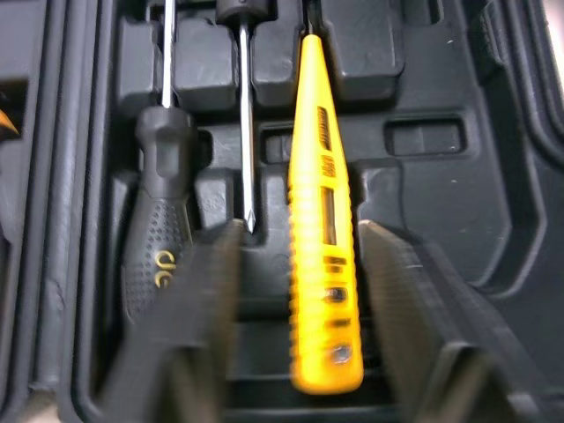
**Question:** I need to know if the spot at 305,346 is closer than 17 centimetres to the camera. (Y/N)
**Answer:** Y

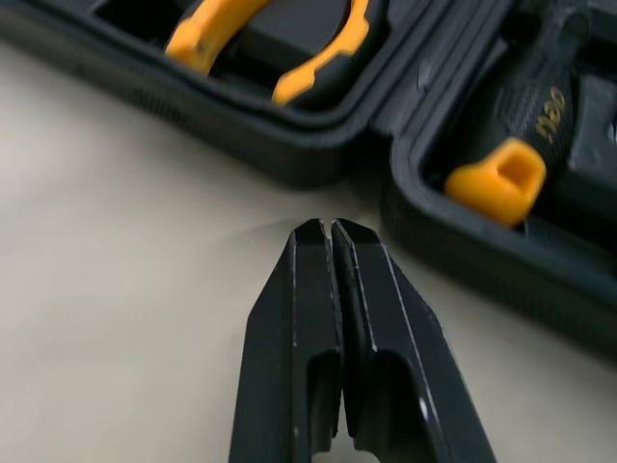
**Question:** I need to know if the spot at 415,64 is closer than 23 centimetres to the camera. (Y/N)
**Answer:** Y

